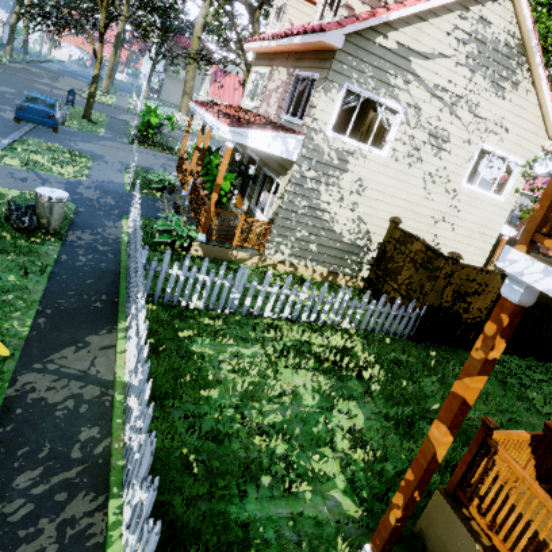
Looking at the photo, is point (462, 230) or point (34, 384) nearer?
point (34, 384)

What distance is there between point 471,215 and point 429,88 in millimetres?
4544

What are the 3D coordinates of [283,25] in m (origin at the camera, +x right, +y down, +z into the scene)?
(0.29, -8.83, 14.71)

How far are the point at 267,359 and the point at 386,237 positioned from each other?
6558 mm

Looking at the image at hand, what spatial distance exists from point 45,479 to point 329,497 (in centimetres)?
326

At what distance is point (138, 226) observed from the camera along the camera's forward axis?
9.47 meters

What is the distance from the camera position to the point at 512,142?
13.1 meters

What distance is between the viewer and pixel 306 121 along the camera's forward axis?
11.2 metres

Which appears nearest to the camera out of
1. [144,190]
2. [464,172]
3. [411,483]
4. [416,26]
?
[411,483]

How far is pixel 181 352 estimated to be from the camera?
7.41 meters

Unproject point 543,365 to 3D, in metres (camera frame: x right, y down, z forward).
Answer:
(8.15, 2.70, 12.89)

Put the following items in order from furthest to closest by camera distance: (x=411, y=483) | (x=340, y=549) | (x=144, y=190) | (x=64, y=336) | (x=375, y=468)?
(x=144, y=190), (x=64, y=336), (x=375, y=468), (x=340, y=549), (x=411, y=483)

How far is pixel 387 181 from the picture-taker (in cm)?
1240

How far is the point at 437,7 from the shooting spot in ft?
34.7

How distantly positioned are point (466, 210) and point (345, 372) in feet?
26.9

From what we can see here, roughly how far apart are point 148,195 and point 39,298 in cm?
863

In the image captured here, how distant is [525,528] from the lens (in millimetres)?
5059

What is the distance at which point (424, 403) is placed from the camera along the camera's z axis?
8369 millimetres

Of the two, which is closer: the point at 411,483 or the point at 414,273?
the point at 411,483

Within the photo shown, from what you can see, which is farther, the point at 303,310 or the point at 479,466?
the point at 303,310

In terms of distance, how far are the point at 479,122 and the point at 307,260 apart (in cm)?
661

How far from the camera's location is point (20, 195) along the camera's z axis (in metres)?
11.7

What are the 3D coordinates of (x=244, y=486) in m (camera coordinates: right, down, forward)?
(-0.36, 2.52, 5.40)
